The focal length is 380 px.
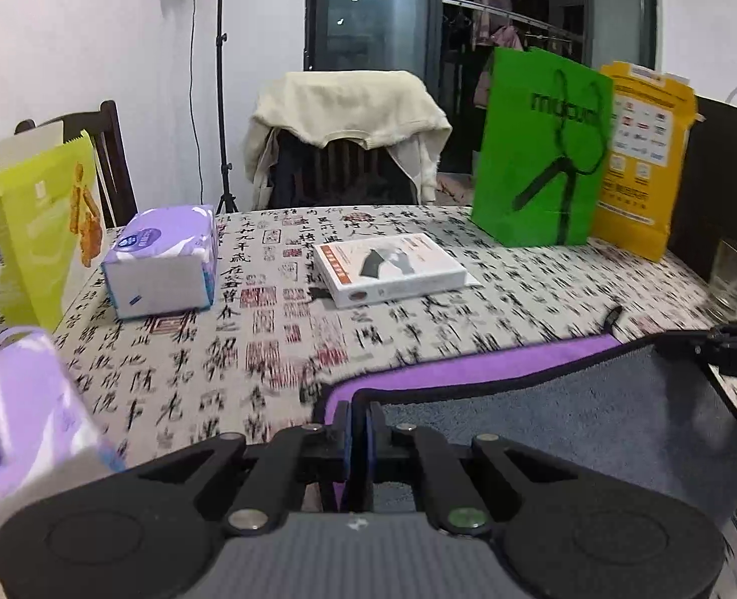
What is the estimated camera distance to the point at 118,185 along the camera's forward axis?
0.831 m

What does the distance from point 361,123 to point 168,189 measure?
74.1 cm

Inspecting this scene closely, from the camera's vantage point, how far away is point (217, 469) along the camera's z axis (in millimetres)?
71

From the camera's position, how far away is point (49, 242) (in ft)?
0.879

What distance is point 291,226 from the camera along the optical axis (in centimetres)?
49.5

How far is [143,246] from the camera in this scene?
0.924ft

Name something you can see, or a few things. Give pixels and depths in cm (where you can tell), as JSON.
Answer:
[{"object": "drinking glass", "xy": [733, 279]}, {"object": "green paper bag", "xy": [537, 149], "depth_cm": 41.9}, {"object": "white flat box", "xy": [392, 269], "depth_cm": 35.2}, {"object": "towel", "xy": [587, 415]}, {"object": "yellow bag", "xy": [642, 159], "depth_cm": 43.5}, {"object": "lime carton", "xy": [35, 224]}]

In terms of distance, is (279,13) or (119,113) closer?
(119,113)

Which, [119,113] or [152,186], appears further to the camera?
[152,186]

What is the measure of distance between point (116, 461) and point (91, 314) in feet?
0.741

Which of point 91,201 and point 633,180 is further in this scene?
point 633,180

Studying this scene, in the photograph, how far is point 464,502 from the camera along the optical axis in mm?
61

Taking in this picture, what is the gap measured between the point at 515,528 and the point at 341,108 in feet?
4.127

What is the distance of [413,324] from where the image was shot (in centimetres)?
31.7

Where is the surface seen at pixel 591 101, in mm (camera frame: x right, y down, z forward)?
(299, -270, 387)

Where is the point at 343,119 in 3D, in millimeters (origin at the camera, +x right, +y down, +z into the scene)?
(-78, -593, 1133)

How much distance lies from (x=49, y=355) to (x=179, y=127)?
4.654 ft

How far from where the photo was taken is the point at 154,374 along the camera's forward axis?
0.246 m
